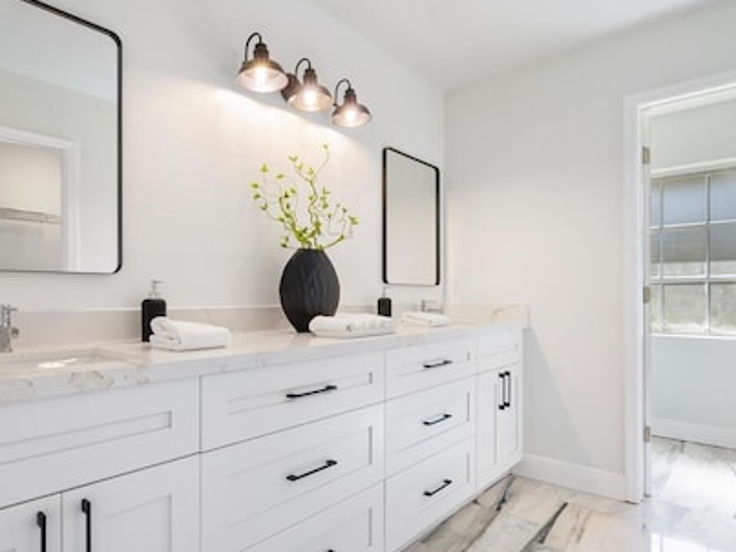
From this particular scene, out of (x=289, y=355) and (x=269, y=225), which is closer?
(x=289, y=355)

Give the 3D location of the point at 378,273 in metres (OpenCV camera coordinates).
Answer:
(0.05, -0.01, 2.59)

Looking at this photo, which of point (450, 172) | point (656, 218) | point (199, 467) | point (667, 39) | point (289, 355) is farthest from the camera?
point (656, 218)

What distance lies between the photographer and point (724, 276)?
138 inches

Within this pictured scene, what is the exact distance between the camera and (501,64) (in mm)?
2874

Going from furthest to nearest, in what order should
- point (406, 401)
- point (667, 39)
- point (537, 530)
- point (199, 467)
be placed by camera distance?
1. point (667, 39)
2. point (537, 530)
3. point (406, 401)
4. point (199, 467)

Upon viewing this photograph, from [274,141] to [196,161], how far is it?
1.36ft

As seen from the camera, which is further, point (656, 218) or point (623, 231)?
point (656, 218)

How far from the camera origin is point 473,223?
3.03 m

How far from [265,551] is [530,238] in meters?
2.21

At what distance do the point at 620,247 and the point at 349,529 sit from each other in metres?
1.95

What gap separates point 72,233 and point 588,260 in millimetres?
2403

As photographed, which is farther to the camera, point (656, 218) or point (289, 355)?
point (656, 218)

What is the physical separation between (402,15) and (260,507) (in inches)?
87.2

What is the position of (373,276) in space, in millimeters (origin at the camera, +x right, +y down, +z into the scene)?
(19, 13, 2555)

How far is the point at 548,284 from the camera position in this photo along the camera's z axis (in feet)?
9.05

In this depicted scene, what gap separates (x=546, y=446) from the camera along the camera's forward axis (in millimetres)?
2720

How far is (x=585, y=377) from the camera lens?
2.63m

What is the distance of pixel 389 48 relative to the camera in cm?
268

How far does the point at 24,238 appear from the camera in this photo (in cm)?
128

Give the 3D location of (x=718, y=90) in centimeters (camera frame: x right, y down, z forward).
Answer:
(158, -83, 239)

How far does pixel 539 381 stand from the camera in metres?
2.77

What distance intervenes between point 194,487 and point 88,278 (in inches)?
29.7
